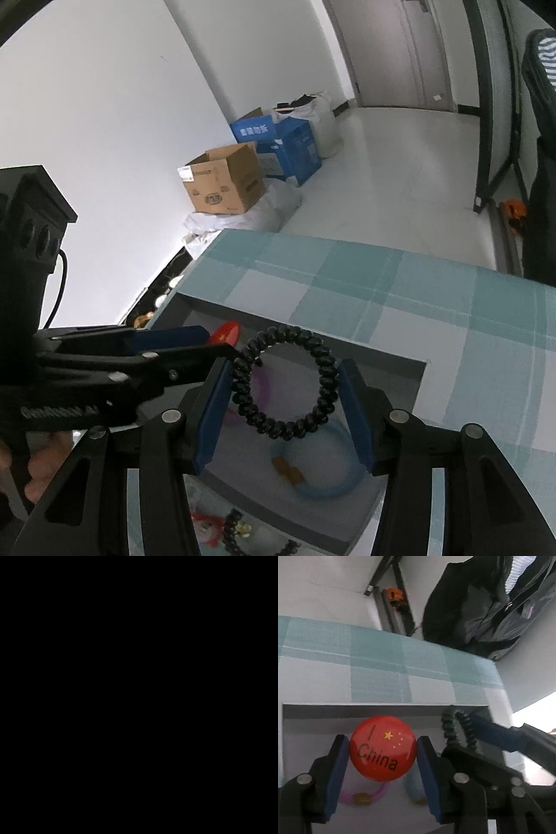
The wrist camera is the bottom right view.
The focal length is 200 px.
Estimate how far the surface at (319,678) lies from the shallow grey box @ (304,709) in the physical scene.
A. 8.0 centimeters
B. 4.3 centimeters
A. 8.0 centimeters

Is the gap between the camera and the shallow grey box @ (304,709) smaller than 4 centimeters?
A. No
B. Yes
A. No

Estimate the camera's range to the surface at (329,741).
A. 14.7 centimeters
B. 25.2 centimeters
A. 14.7 centimeters

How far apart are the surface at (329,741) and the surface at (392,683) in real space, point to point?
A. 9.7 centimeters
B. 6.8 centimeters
A. 9.7 centimeters

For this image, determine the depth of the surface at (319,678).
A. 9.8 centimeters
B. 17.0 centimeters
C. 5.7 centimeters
B. 17.0 centimeters

